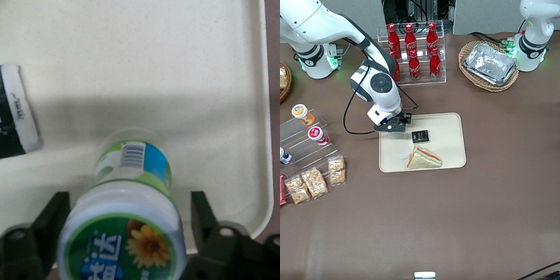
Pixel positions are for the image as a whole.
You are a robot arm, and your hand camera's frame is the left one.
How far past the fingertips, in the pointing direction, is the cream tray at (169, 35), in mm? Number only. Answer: 36
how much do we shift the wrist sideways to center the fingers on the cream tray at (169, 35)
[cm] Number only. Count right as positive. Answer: 2.2
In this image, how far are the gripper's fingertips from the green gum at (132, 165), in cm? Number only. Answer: 2.1
